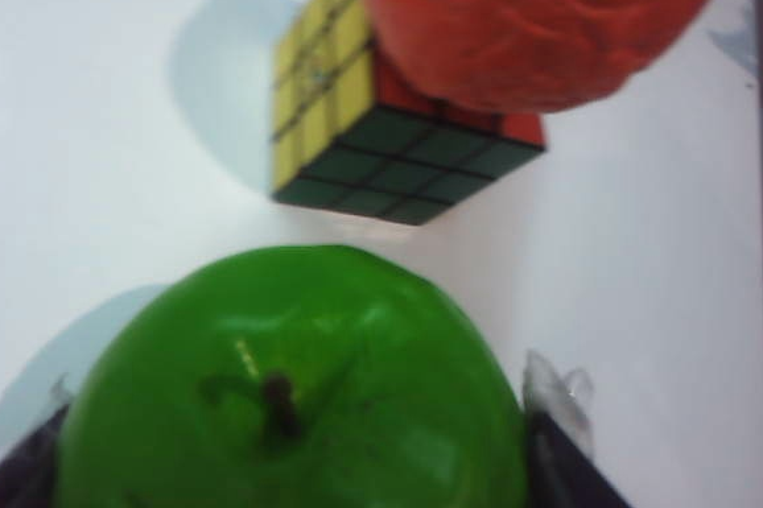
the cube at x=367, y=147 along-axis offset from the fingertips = 7.3 centimeters
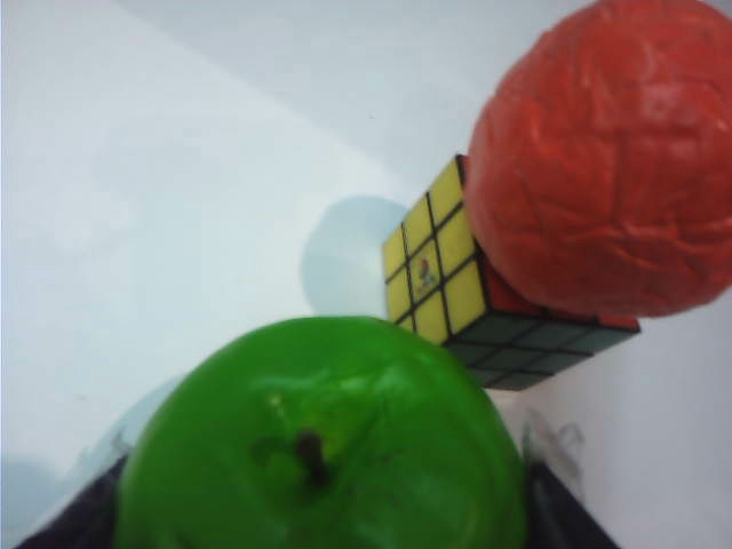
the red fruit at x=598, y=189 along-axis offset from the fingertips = 2.6 centimeters
